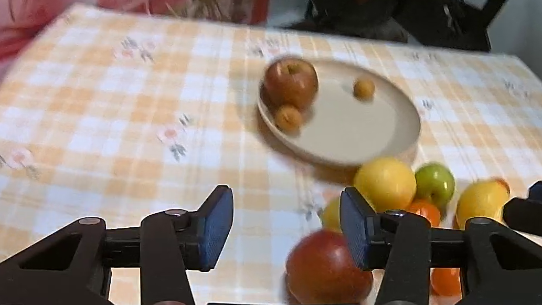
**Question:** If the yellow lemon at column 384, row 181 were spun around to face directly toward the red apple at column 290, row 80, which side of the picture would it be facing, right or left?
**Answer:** left

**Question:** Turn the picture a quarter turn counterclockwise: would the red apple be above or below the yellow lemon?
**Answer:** below

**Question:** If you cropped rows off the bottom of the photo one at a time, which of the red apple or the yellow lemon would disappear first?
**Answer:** the yellow lemon

